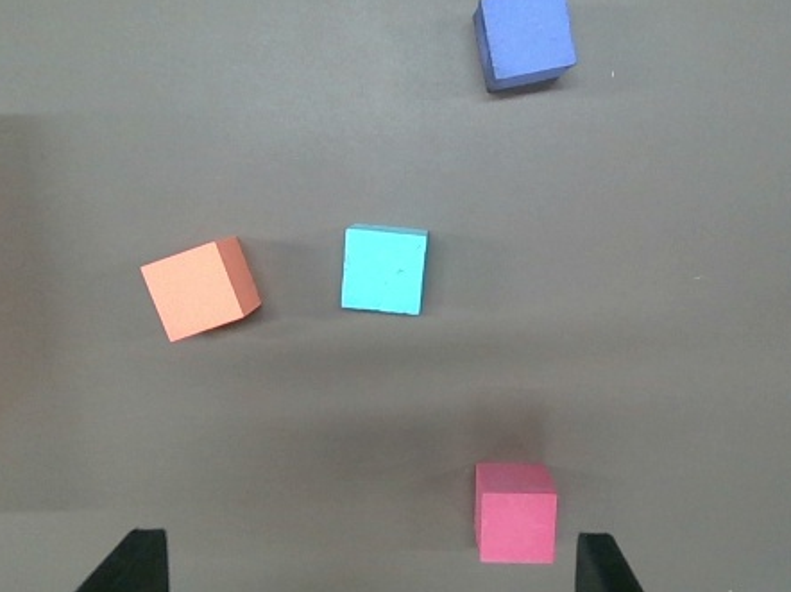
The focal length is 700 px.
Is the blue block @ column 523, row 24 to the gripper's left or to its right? right
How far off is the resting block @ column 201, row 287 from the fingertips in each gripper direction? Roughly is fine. left: 15 centimeters; up: 3 centimeters; forward: 35 centimeters
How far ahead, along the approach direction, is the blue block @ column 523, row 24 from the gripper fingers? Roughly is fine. 34 centimeters
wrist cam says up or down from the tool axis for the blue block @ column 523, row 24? up
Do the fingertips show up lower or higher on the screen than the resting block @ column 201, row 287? lower
